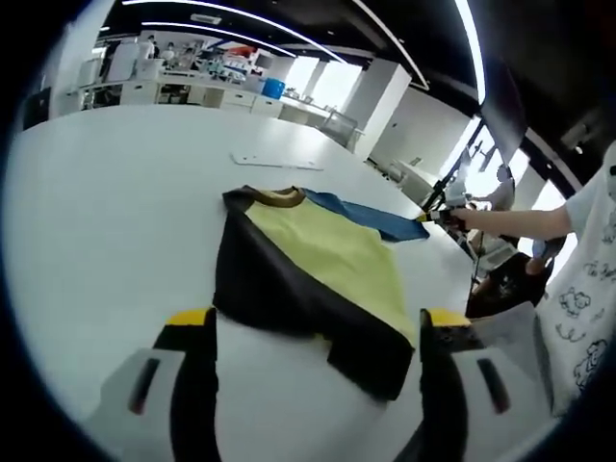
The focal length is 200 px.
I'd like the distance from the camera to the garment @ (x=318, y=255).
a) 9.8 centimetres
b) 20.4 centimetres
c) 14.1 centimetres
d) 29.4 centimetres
d) 29.4 centimetres
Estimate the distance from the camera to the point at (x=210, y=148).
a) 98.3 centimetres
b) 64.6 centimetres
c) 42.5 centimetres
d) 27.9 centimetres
c) 42.5 centimetres
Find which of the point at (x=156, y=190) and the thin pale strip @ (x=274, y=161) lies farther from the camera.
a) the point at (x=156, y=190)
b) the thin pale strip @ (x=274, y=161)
b) the thin pale strip @ (x=274, y=161)
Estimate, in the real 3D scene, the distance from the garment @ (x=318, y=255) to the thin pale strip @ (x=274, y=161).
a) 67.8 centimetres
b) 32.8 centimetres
b) 32.8 centimetres
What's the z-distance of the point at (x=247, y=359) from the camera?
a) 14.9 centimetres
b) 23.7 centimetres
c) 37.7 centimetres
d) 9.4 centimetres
a) 14.9 centimetres
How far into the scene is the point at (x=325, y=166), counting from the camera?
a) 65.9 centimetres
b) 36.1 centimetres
a) 65.9 centimetres
